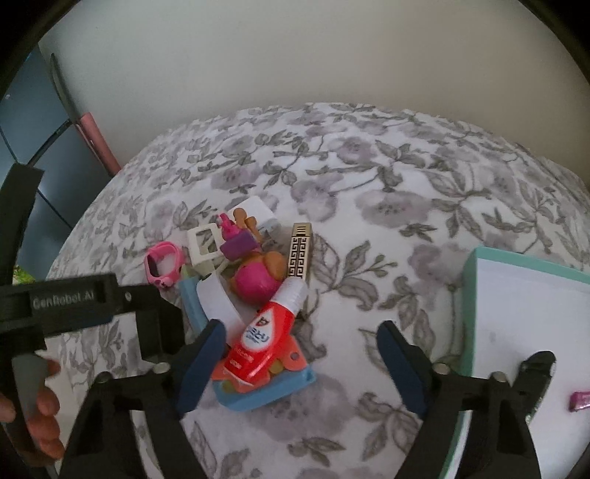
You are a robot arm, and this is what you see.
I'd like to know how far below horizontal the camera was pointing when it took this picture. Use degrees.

50 degrees

